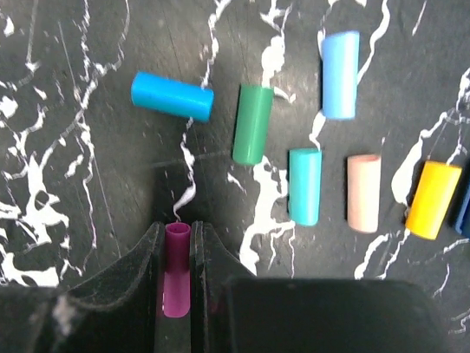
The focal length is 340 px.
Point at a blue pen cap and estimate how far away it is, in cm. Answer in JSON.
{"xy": [340, 47], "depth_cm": 12.3}
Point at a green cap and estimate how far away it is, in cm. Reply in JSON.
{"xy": [255, 97], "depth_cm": 12.7}
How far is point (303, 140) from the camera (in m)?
0.14
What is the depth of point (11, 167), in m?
0.15
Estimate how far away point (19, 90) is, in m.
0.14
